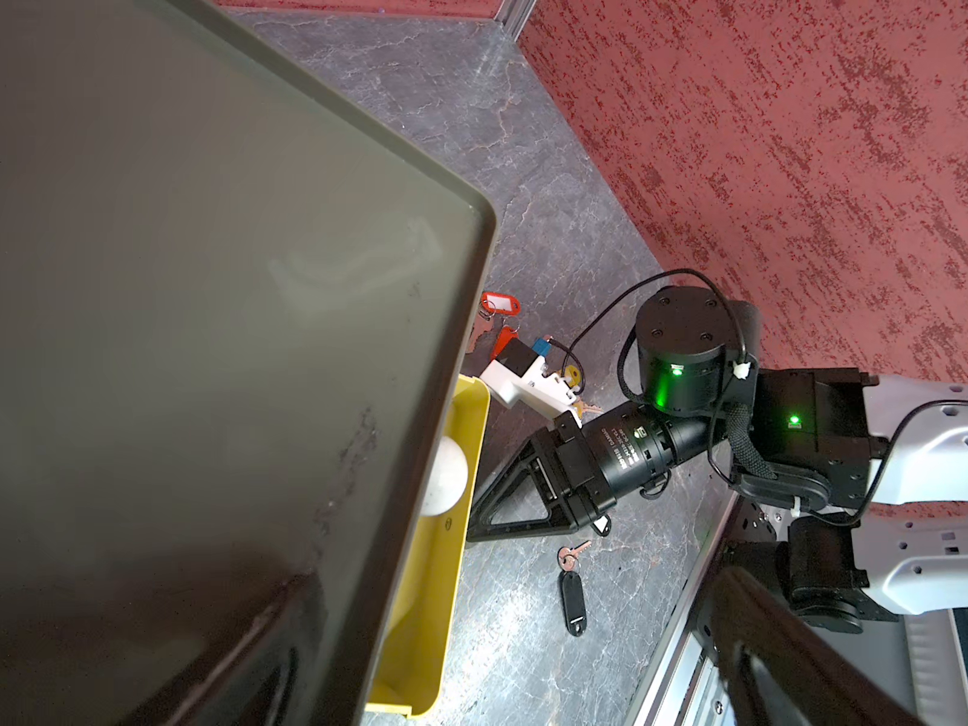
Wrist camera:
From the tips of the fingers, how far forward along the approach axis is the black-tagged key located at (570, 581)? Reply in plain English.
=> The fingertips would draw even with the black-tagged key located at (570, 581) after a forward move of 0.182 m.
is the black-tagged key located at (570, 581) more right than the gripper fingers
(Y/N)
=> Y
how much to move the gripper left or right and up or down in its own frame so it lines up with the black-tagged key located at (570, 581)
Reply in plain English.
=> Aligning the claw with the black-tagged key located at (570, 581) in the gripper frame takes 0.050 m right and 0.246 m down.
